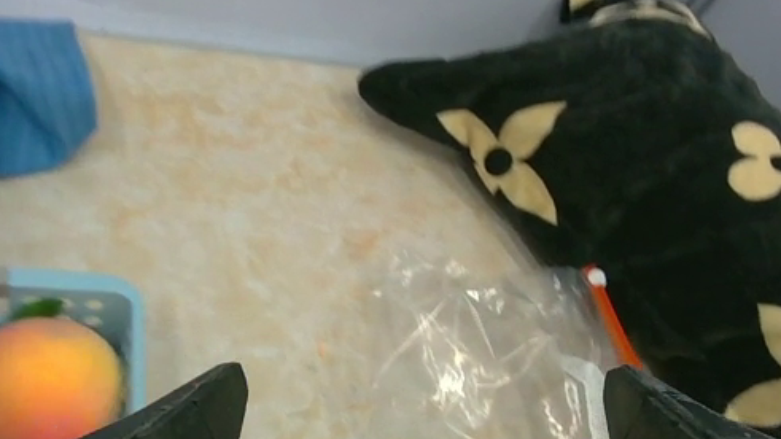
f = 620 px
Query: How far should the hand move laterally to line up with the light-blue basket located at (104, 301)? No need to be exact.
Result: 18 cm to the left.
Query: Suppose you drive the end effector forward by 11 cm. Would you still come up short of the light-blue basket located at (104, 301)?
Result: Yes.
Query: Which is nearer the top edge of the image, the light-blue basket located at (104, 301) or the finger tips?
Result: The light-blue basket located at (104, 301).
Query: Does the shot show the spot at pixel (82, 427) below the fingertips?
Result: Yes.
